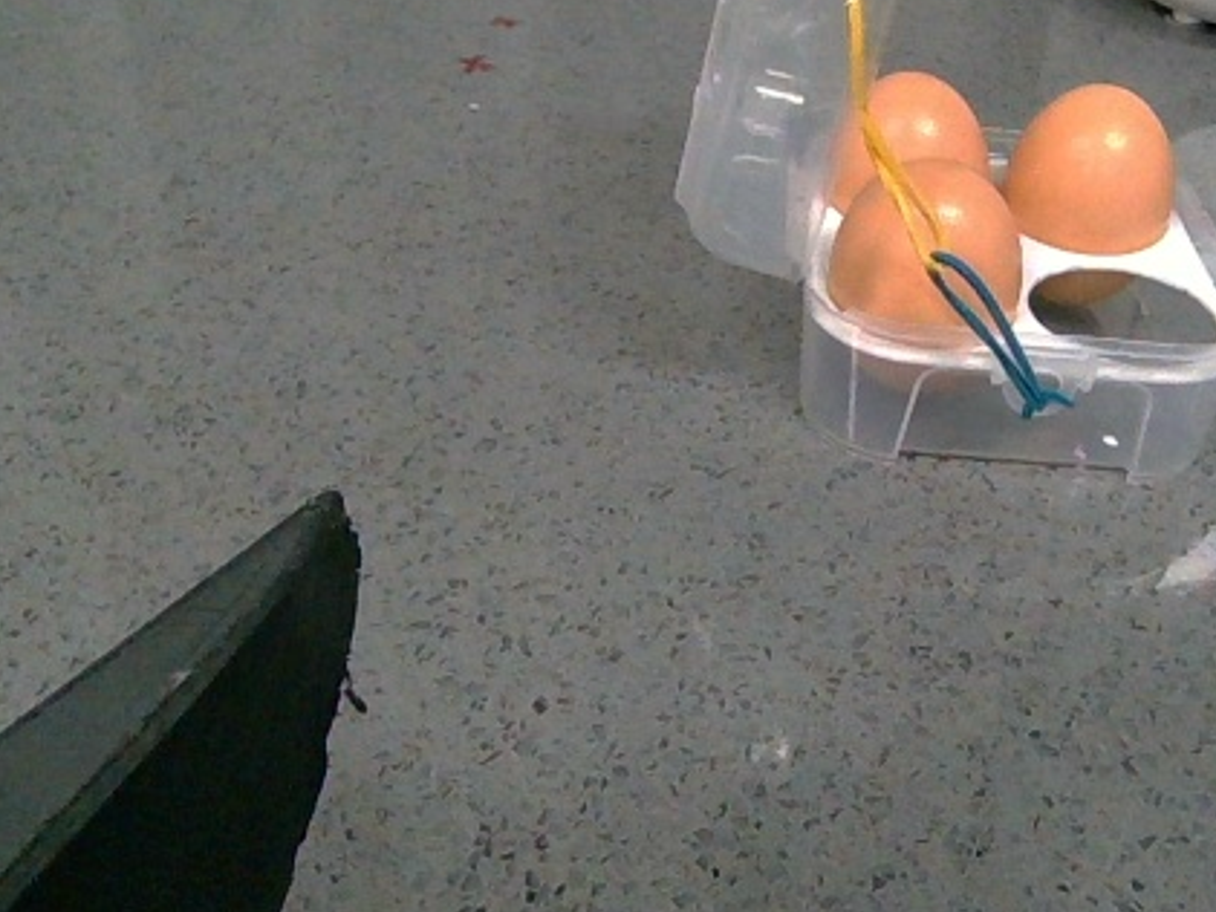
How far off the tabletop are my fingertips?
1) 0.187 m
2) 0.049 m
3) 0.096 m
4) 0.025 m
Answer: 3) 0.096 m
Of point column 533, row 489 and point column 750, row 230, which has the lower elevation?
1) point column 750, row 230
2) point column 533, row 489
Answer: 2) point column 533, row 489
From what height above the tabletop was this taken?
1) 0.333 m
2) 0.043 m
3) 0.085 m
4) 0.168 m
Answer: 4) 0.168 m
